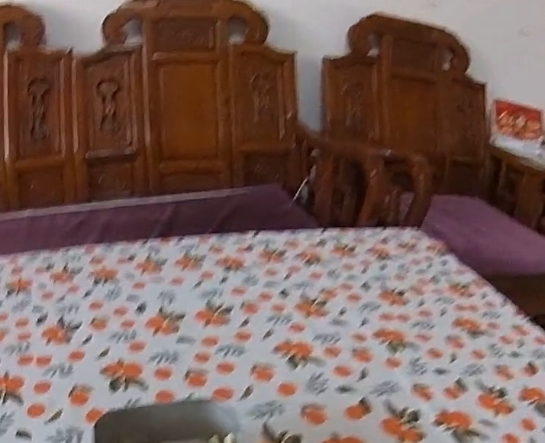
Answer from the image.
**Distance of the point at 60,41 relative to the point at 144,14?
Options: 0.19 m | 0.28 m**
0.28 m

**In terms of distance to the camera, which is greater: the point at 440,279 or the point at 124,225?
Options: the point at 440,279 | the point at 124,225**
the point at 124,225

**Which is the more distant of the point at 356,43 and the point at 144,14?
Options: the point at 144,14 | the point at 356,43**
the point at 356,43

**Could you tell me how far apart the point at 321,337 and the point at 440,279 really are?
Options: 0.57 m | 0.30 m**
0.30 m

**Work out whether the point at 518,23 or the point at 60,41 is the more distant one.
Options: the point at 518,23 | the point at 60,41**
the point at 518,23

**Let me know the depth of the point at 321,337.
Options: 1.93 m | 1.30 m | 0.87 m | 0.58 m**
0.58 m

